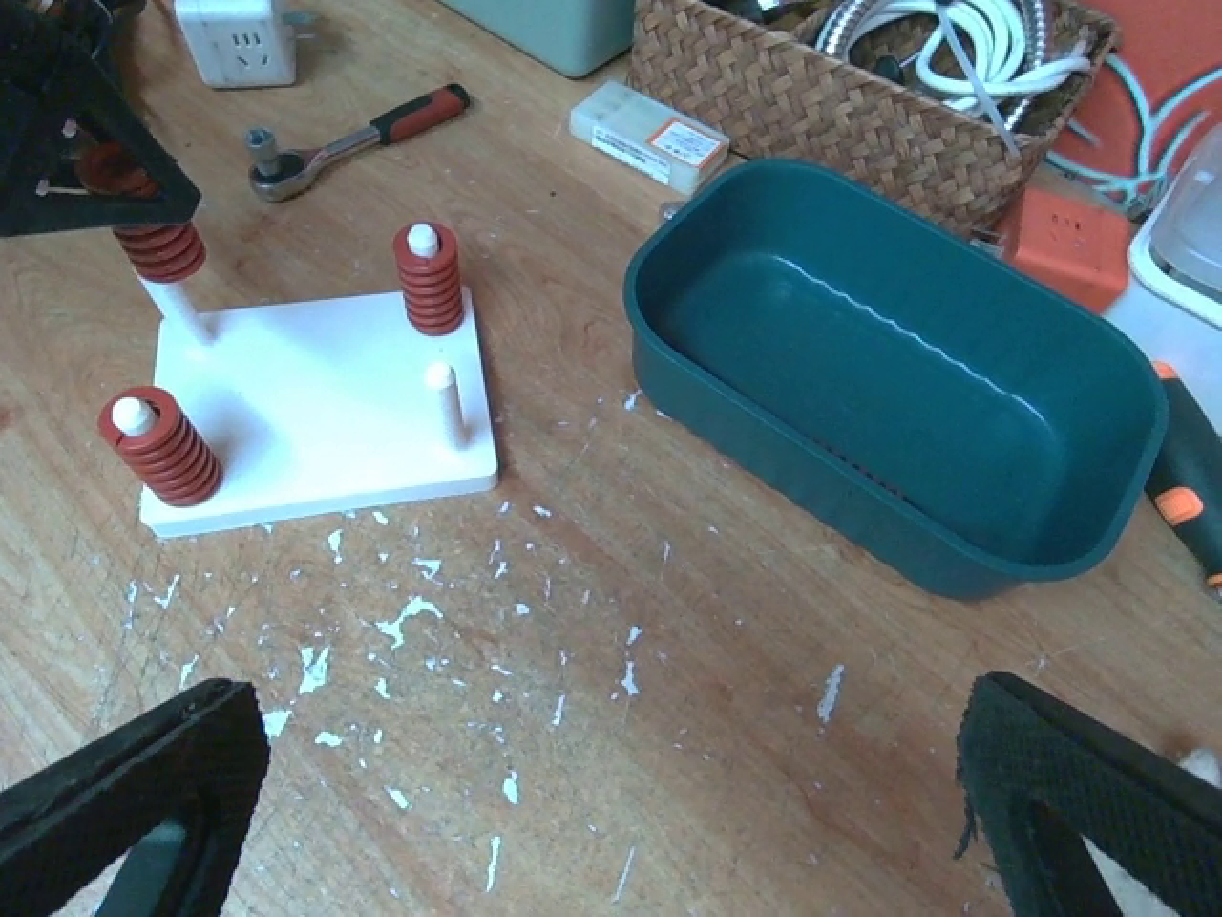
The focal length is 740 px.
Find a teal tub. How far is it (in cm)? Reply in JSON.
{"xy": [898, 383], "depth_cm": 41.2}
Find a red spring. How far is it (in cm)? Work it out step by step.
Pixel: (163, 444)
Edge pixels: (133, 470), (190, 423)
Size in pixels = √((190 − 133)² + (470 − 423)²) = 74 px
Actual size ≈ 2.8 cm
Distance from the camera = focal length × actual size / size in pixels = 740 × 2.8 / 74 = 28.0 cm
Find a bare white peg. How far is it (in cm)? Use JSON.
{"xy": [445, 402], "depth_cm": 31.8}
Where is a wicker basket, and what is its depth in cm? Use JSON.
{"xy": [860, 75], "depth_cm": 40.8}
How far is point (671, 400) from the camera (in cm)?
36.6
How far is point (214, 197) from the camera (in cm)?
44.5
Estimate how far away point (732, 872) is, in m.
0.289
